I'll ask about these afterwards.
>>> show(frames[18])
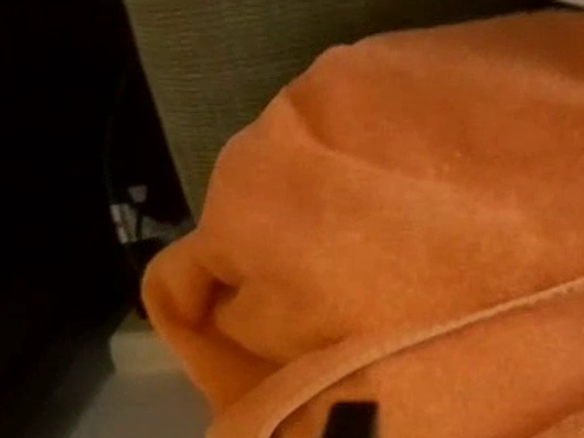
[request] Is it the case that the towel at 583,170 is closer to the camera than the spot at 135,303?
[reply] yep
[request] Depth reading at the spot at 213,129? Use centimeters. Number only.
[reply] 59.3
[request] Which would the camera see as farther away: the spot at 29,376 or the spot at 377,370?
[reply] spot at 29,376
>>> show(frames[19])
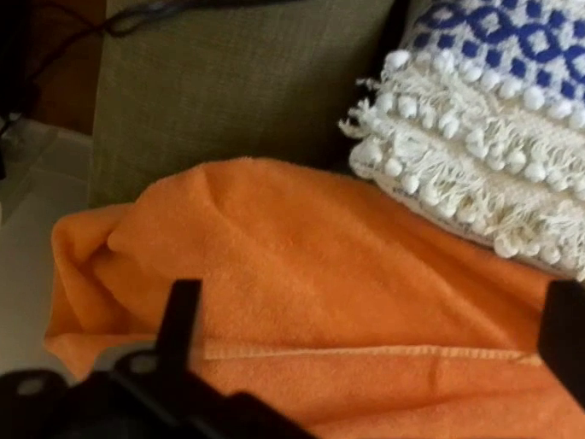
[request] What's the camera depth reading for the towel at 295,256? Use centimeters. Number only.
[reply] 49.9
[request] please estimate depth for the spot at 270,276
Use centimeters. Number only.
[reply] 48.5
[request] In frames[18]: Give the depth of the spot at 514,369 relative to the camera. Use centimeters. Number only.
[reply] 43.3
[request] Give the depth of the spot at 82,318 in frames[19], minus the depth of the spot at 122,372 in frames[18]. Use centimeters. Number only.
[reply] -51.0
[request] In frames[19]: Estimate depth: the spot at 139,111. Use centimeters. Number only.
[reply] 53.1
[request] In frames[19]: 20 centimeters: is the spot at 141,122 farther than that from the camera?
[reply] yep
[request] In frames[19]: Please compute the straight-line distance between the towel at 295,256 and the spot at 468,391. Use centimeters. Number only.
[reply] 17.3
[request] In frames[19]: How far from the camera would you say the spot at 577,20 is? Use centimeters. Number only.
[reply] 53.0
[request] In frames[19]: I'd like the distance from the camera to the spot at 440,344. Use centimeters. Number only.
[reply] 50.6
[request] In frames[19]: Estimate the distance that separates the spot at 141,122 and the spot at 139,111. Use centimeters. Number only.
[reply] 0.9
